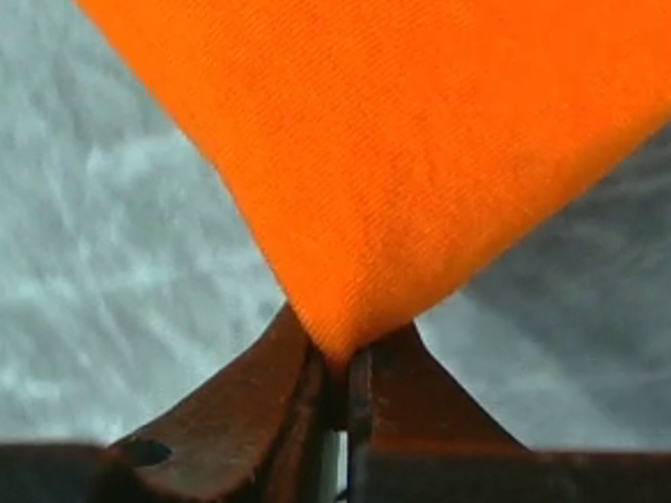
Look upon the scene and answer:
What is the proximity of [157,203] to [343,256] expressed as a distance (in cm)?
8.5

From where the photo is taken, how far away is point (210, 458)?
0.248 ft

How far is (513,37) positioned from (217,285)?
4.08 inches

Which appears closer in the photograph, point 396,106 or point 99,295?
point 396,106

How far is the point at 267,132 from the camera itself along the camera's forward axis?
0.130 metres

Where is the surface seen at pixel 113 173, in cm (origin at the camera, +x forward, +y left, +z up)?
(20.3, 4.9, 1.8)

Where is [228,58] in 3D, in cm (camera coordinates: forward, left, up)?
(13.1, 1.6, 2.8)

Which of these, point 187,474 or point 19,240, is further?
point 19,240

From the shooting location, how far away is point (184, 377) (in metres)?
0.225

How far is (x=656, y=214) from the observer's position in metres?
0.137

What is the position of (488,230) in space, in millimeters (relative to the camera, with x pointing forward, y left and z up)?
(125, -21, 3)

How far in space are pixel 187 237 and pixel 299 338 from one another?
9.5 cm

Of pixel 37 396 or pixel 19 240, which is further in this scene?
pixel 37 396

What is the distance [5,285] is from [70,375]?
0.098ft

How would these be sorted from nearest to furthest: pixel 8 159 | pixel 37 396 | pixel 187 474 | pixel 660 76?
pixel 187 474
pixel 660 76
pixel 8 159
pixel 37 396

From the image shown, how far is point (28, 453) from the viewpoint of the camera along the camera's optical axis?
36mm

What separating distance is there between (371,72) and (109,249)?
0.370 ft

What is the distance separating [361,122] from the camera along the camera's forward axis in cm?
12.5

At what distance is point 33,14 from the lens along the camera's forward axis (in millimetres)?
193

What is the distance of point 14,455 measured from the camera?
36 mm

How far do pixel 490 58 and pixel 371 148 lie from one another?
0.067ft

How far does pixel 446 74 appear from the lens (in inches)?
4.79

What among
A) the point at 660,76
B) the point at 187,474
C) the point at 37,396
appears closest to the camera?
the point at 187,474
